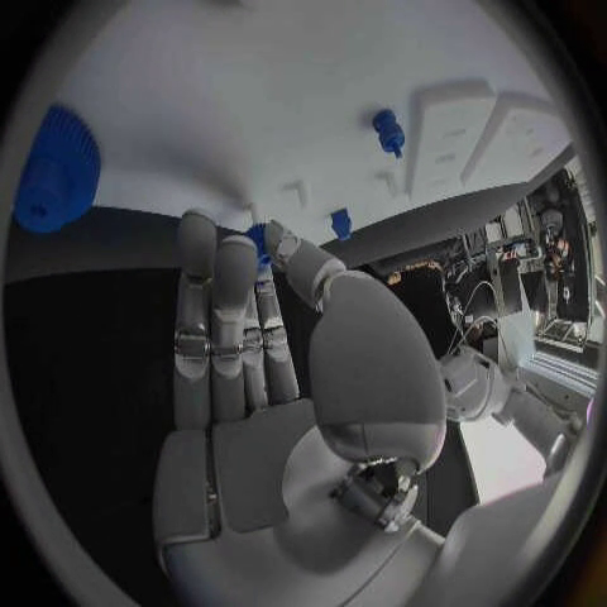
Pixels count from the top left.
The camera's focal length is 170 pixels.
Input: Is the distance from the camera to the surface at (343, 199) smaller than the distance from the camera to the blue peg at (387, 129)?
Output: No.
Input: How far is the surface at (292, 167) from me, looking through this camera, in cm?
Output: Roughly 9.8 centimetres.
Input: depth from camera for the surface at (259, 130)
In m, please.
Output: Roughly 0.067 metres.
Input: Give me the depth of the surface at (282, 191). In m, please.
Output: Roughly 0.119 metres.
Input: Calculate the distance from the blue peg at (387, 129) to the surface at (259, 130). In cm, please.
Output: Roughly 6.6 centimetres.
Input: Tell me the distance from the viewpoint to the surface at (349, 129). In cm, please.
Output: Roughly 7.5 centimetres.
